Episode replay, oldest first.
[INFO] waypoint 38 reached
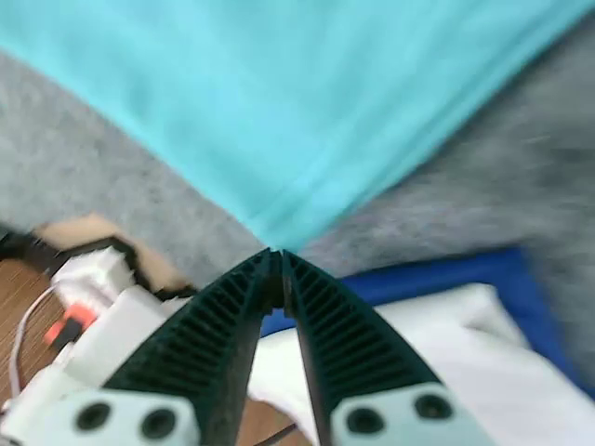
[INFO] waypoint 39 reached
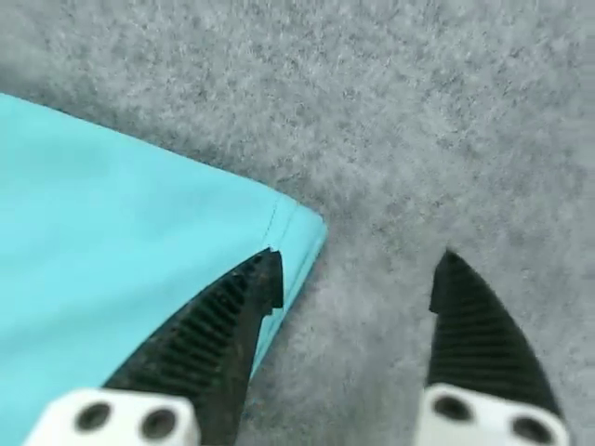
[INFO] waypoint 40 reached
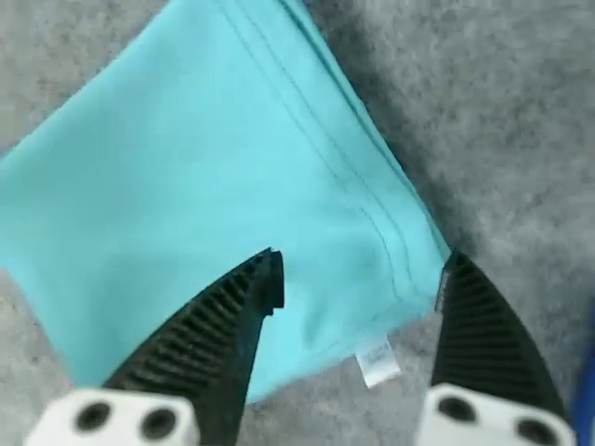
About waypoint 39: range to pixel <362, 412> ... 0.219 m
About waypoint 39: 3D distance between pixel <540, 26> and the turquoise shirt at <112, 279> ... 0.211 m
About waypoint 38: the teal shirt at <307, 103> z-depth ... 0.137 m
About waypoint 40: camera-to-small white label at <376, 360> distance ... 0.180 m
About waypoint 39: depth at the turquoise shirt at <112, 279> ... 0.173 m
